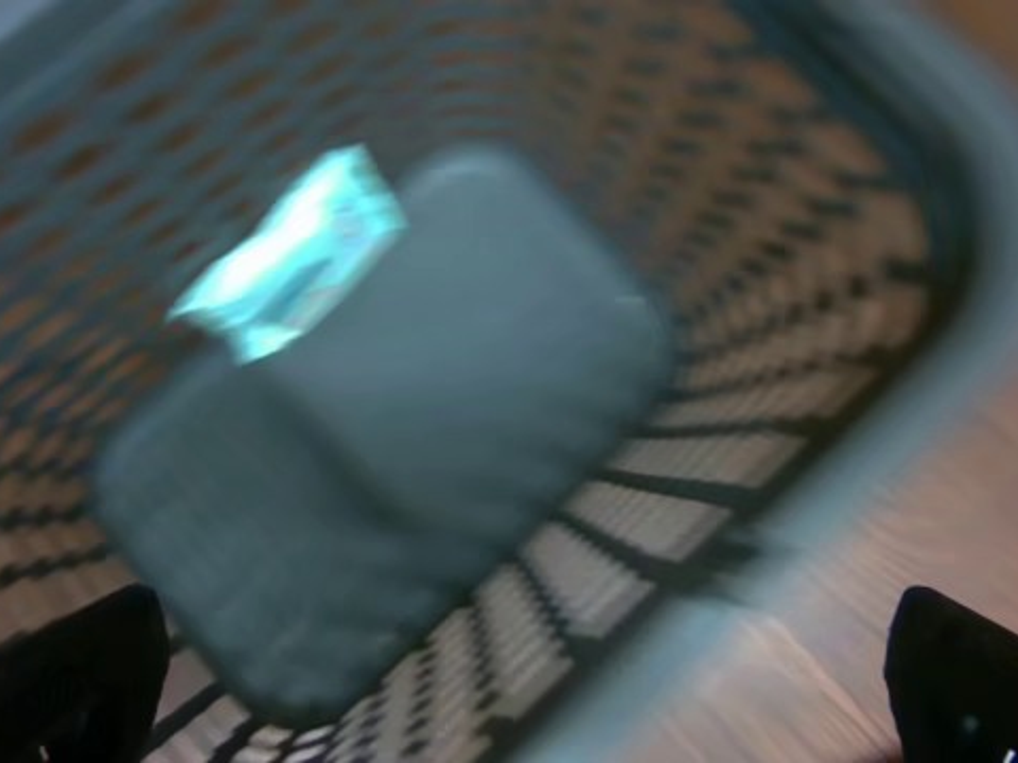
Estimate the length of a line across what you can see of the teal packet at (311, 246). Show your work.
Physical size ≈ 13.9 cm
Opposite edges: (222, 336), (381, 177)
Apparent size = √((381 − 222)² + (336 − 177)²) = 225 px
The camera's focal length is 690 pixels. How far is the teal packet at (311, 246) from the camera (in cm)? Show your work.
Distance from the camera = focal length × physical size / apparent size = 690 × 13.9 / 225 = 42.6 cm
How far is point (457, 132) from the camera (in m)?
0.44
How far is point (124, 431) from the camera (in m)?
0.43
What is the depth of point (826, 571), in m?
0.47
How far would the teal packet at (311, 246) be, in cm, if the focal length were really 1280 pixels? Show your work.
Distance from the camera = focal length × physical size / apparent size = 1280 × 13.9 / 225 = 79.1 cm
